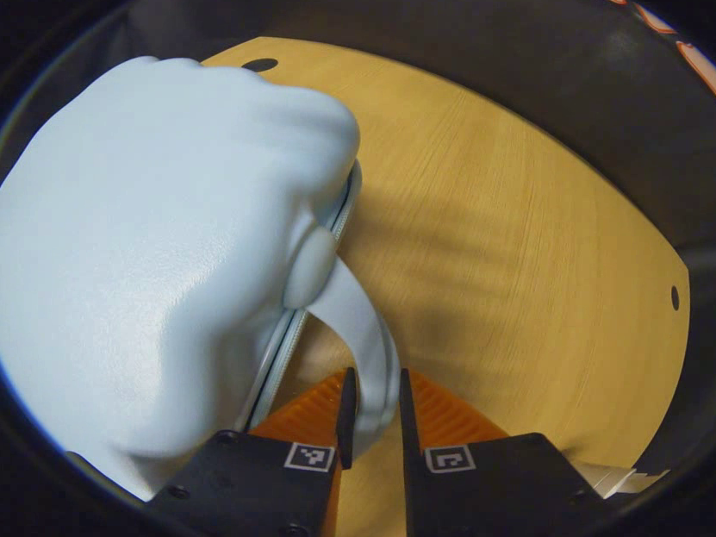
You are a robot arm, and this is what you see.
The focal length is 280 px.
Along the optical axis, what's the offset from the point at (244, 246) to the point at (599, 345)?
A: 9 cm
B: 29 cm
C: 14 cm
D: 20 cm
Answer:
C
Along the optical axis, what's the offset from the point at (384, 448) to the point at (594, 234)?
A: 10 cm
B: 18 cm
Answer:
A
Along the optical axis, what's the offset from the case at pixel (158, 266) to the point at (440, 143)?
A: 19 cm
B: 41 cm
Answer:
A
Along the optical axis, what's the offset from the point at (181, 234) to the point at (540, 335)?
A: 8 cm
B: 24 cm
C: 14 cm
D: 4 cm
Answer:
C
